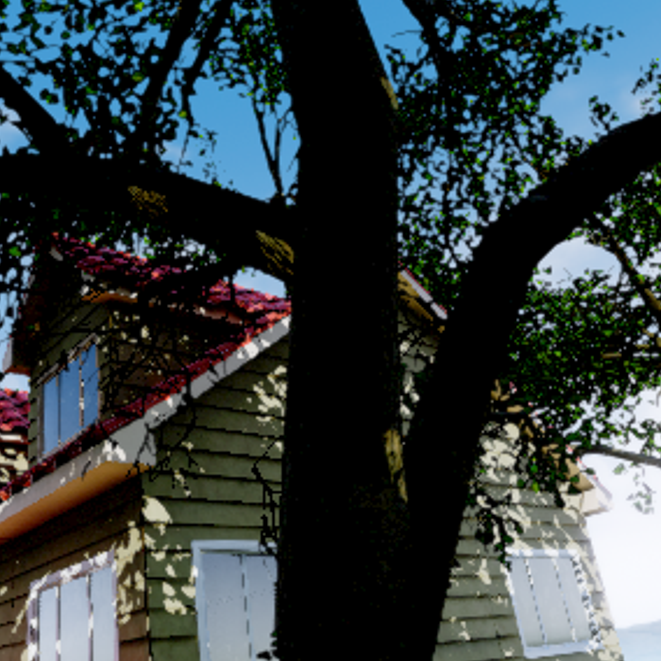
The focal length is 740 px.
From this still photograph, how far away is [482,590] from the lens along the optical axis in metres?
9.60

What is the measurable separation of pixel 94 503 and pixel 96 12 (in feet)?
14.9

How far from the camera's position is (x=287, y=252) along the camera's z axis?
254 centimetres

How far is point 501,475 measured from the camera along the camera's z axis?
11.0 meters

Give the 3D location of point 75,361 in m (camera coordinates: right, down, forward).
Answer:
(-2.98, 0.39, 8.31)

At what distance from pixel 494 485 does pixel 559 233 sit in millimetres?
8446

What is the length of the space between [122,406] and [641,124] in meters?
5.69

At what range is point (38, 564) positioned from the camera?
7930 mm

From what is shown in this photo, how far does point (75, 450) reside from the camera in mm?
6758

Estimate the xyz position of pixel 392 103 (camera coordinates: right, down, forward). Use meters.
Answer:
(0.20, -0.79, 2.74)

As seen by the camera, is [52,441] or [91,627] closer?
[91,627]

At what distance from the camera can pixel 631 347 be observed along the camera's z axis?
26.5 meters

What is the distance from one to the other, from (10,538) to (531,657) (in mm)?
6768

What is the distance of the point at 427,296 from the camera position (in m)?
11.0

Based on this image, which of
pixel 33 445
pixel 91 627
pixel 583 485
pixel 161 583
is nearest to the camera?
pixel 161 583

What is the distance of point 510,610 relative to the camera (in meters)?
9.82

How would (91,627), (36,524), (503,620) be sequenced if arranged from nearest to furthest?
(91,627) → (36,524) → (503,620)

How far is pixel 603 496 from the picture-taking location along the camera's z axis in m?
12.2

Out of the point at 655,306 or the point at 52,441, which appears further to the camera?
the point at 655,306

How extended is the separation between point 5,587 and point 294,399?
7.95 metres

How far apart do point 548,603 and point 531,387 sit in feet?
63.5

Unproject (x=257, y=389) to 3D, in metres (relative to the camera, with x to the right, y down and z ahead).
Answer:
(-0.86, 0.70, 8.22)
